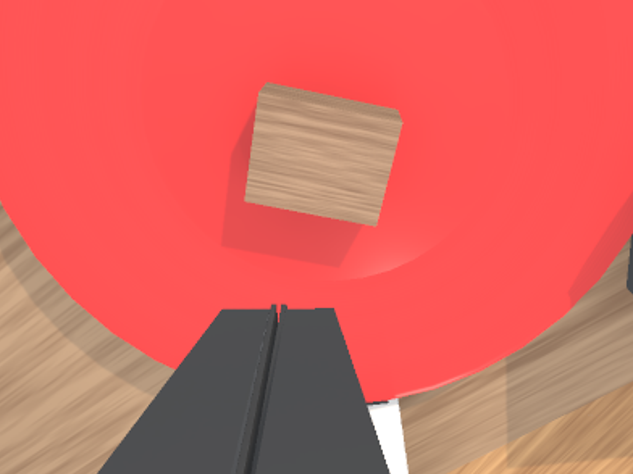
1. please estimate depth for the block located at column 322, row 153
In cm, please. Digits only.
17.7
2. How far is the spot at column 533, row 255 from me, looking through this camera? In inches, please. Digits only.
7.8
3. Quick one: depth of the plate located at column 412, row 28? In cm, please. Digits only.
17.7
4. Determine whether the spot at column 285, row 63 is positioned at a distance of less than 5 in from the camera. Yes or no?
no
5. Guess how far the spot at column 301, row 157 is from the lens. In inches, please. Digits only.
7.0
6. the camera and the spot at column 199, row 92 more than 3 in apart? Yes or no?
yes
